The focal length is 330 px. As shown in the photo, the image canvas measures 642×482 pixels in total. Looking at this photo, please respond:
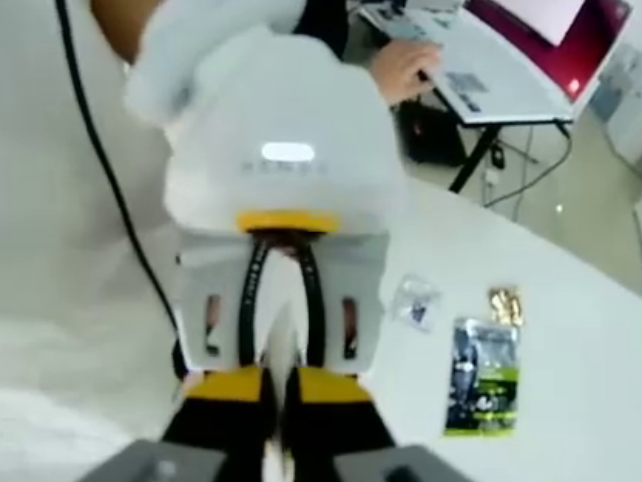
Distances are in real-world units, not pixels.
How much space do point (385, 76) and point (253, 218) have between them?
1.370ft

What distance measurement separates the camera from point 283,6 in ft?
0.237

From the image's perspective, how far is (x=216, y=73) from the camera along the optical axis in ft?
0.221

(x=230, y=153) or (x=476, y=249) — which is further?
(x=476, y=249)

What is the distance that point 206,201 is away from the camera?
0.232 feet

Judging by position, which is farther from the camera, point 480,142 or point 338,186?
point 480,142

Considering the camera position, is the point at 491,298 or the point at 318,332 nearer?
the point at 318,332

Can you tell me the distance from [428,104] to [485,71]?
4.987 ft

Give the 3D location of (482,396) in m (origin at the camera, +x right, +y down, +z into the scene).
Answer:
(0.220, 0.206, 0.356)

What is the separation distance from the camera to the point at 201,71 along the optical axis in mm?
68

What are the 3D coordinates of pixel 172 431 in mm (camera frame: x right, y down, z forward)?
(-35, 48, 63)

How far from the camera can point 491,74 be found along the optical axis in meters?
0.407

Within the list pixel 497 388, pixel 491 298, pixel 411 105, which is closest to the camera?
pixel 497 388

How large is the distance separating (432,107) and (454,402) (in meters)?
1.783

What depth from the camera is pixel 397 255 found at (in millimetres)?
444

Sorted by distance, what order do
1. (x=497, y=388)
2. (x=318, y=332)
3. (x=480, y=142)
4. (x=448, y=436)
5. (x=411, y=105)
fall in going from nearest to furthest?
(x=318, y=332) < (x=448, y=436) < (x=497, y=388) < (x=480, y=142) < (x=411, y=105)

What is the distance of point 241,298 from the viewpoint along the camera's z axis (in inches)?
5.05

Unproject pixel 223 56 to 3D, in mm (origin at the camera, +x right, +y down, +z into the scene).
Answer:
(-23, -46, 68)

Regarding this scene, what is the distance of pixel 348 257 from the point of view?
0.133 metres

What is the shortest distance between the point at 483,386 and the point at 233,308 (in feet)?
1.270

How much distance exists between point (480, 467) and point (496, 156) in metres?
1.836

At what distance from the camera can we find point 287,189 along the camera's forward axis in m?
0.067

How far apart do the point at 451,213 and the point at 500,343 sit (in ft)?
0.719
